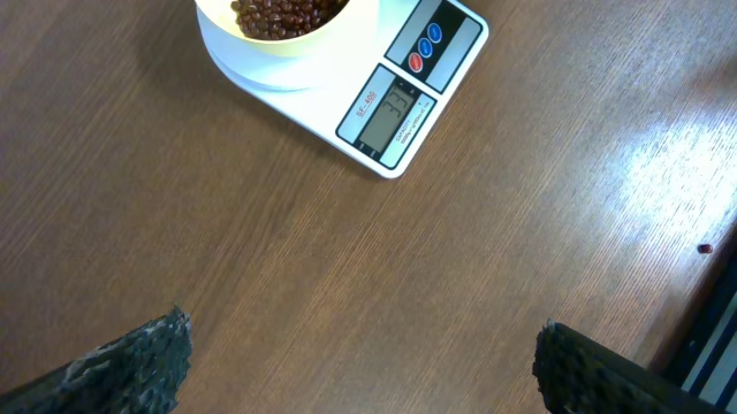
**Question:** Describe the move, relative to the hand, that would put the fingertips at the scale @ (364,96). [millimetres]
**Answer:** 3 mm left; 22 mm up; 232 mm forward

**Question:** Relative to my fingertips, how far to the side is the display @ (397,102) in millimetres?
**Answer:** 23 mm right

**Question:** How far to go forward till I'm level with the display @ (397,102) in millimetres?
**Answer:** 231 mm

